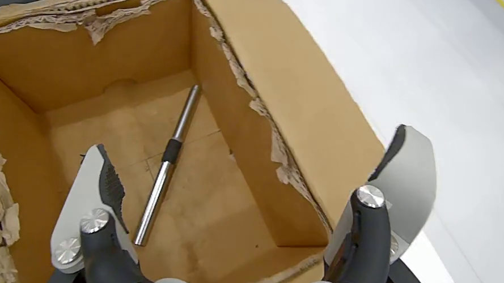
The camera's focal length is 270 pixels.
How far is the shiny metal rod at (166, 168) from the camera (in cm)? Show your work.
Actual span ≈ 21.9 cm
Opposite edges: (139, 246), (195, 85)
Apparent span = √((195 − 139)² + (246 − 85)²) = 170 px
Depth = focal length × actual span / apparent span = 270 × 21.9 / 170 = 34.8 cm
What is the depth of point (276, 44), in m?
0.283
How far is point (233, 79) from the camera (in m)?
0.277
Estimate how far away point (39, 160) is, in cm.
29.9
